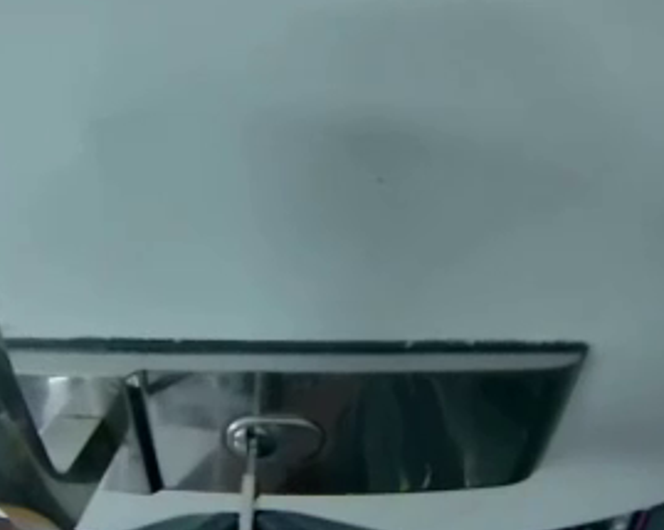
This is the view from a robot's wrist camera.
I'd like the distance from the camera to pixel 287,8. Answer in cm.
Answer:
Estimated at 10.6 cm.
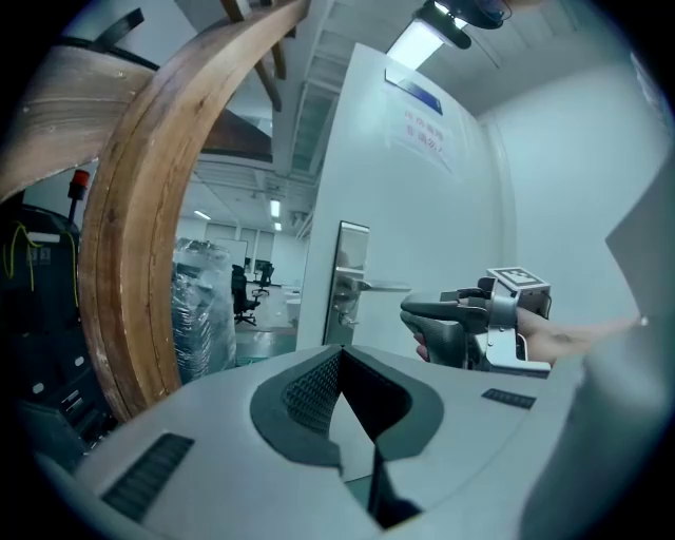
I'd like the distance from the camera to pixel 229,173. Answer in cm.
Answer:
Estimated at 215.7 cm.
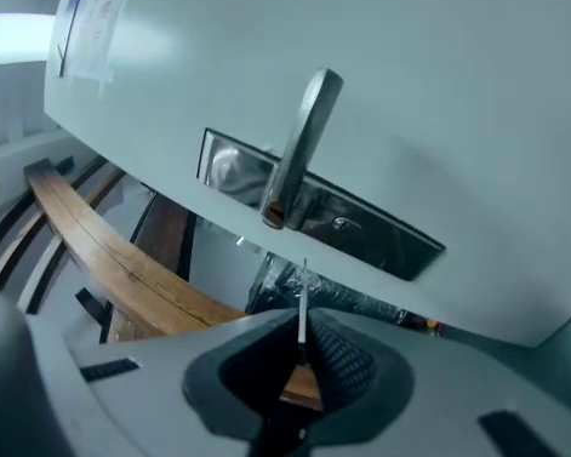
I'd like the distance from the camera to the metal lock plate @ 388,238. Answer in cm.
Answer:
Estimated at 19.5 cm.
